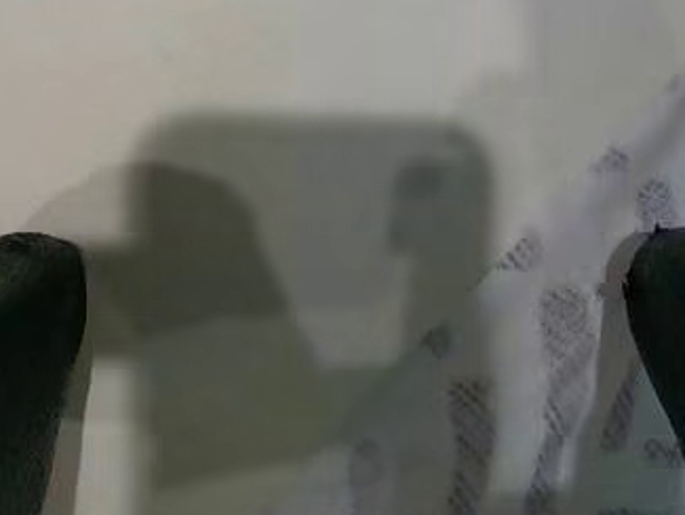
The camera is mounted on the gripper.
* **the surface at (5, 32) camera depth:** 96mm
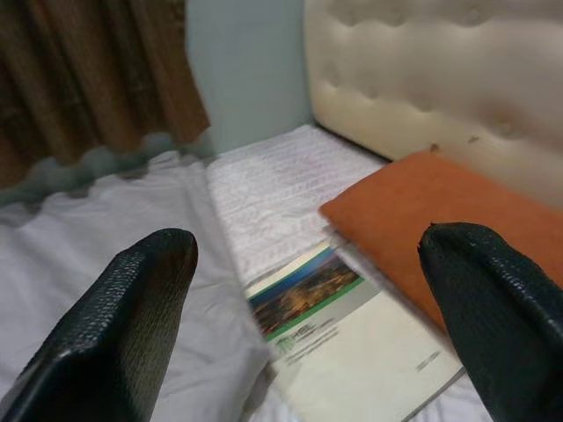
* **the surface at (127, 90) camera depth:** 847mm
